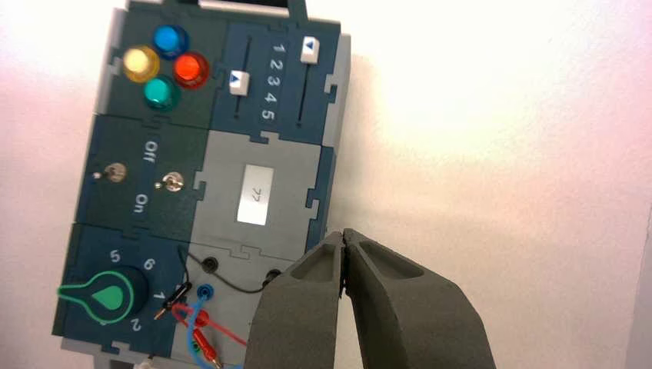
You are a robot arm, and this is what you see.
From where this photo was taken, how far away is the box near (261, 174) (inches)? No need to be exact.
Looks like 11 inches.
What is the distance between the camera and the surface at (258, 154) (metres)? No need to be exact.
Around 0.28 metres.
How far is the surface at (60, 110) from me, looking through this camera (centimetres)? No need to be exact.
39 centimetres or so.
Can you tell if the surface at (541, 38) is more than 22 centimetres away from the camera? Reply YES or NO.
YES
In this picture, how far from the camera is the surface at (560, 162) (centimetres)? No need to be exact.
Roughly 34 centimetres from the viewpoint.
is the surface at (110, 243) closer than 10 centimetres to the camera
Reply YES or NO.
NO
